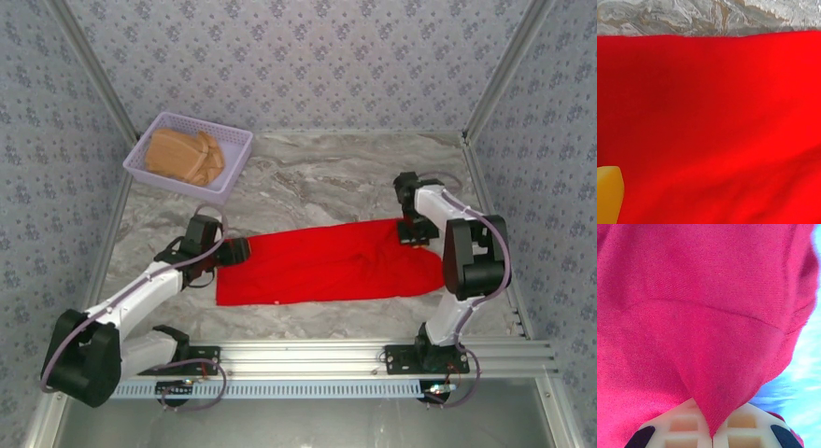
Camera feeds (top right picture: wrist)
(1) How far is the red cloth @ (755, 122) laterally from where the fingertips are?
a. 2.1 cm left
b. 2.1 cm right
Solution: b.
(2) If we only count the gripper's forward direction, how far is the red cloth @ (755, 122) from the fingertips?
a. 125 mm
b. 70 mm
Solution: b.
